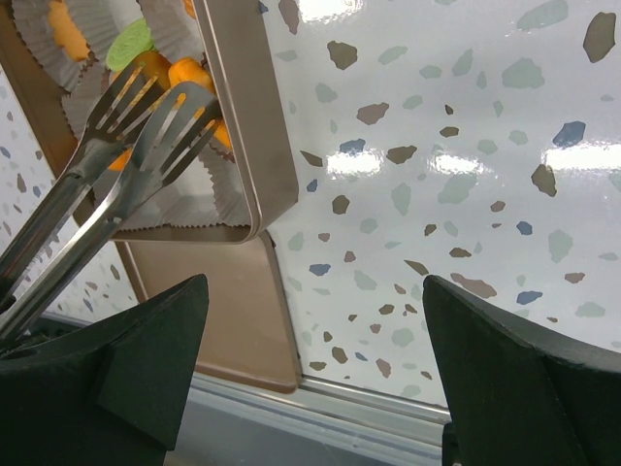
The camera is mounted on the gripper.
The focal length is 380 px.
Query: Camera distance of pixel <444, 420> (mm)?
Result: about 324 mm
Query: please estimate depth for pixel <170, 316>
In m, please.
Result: about 0.111 m
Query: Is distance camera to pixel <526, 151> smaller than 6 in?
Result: no
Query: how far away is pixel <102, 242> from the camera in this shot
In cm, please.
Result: about 20.9 cm
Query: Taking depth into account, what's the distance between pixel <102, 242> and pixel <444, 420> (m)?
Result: about 0.298 m
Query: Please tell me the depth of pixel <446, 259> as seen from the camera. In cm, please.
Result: about 25.9 cm
